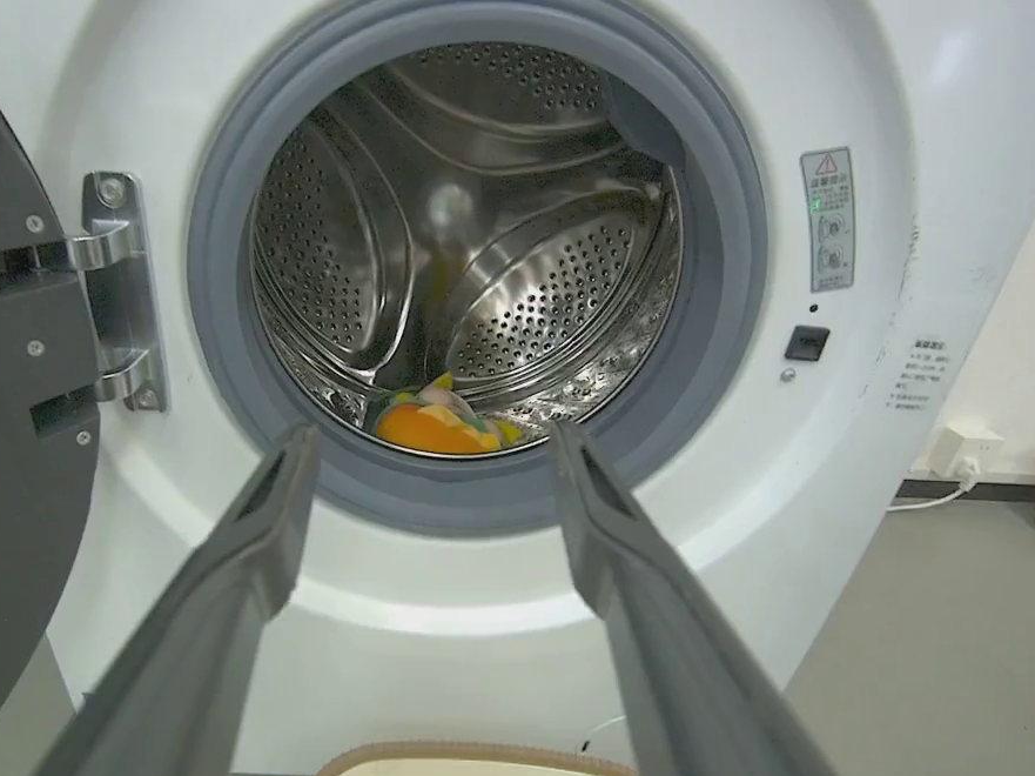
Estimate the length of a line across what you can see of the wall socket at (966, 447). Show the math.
Actual size ≈ 10.7 cm
Opposite edges: (949, 478), (979, 426)
Apparent size = √((979 − 949)² + (478 − 426)²) = 60 px
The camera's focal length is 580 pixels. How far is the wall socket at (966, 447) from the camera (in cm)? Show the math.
Distance = focal length × actual size ÷ apparent size = 580 × 10.7 ÷ 60 = 103.4 cm
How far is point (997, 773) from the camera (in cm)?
60.5
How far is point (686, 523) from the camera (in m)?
0.417
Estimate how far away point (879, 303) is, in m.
0.333
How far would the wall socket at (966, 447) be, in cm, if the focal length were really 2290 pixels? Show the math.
Distance = focal length × actual size ÷ apparent size = 2290 × 10.7 ÷ 60 = 408.4 cm
